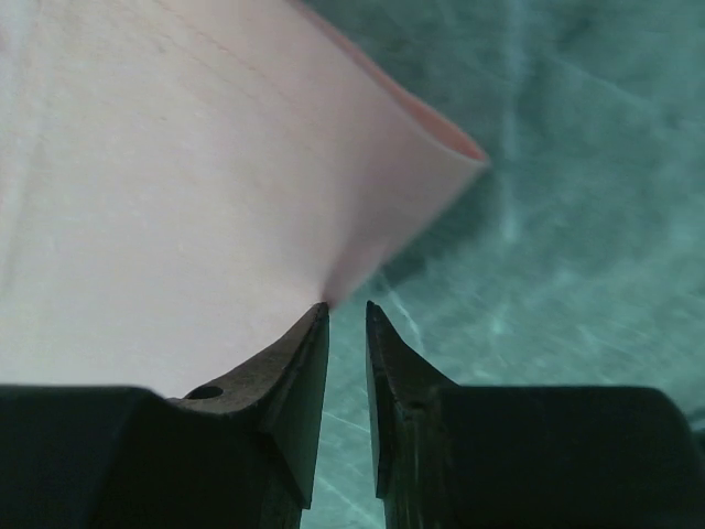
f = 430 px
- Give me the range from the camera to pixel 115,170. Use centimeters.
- approximately 12.9 centimeters
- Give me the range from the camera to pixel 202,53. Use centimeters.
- approximately 10.7 centimeters
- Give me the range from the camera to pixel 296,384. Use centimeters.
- approximately 8.4 centimeters
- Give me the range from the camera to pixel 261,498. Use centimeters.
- approximately 6.4 centimeters
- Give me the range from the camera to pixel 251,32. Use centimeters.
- approximately 10.4 centimeters
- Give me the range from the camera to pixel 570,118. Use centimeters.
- approximately 11.4 centimeters
